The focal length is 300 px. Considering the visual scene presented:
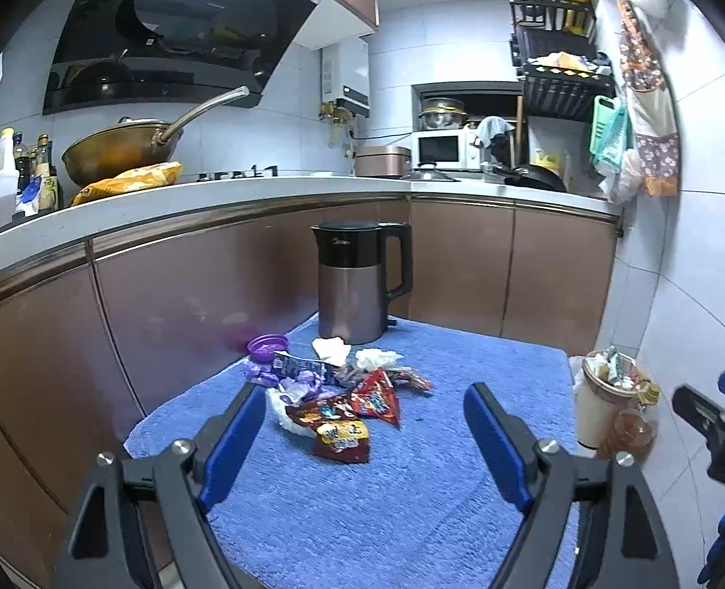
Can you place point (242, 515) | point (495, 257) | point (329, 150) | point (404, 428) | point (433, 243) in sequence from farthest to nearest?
point (329, 150)
point (433, 243)
point (495, 257)
point (404, 428)
point (242, 515)

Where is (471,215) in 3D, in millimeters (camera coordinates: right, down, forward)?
(439, -322, 1111)

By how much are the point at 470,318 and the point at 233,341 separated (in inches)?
39.93

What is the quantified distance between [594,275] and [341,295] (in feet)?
3.343

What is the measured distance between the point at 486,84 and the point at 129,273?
191.5cm

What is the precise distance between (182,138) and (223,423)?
44.02 inches

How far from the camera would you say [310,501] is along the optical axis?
0.262 m

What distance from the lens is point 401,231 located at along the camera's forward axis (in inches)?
22.64

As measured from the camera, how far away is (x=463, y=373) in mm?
486

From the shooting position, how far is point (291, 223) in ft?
2.080

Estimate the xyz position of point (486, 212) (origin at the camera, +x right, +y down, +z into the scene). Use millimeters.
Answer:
(491, -328, 1075)

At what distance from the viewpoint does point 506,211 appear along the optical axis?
1035 millimetres

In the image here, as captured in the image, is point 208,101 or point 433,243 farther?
point 433,243

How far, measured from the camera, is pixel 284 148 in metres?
1.272

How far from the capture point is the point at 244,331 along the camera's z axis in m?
0.557

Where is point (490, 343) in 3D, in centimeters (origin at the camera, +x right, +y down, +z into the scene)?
(26.9, 10.2, 58.0)

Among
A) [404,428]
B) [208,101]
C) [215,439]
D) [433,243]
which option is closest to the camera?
[215,439]

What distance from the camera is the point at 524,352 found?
0.532 meters

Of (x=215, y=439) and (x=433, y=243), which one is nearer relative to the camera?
(x=215, y=439)

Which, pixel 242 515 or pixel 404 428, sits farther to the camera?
pixel 404 428

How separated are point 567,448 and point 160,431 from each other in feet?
1.883

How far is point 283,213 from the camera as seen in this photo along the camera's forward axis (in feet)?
1.989

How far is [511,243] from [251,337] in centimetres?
99.7
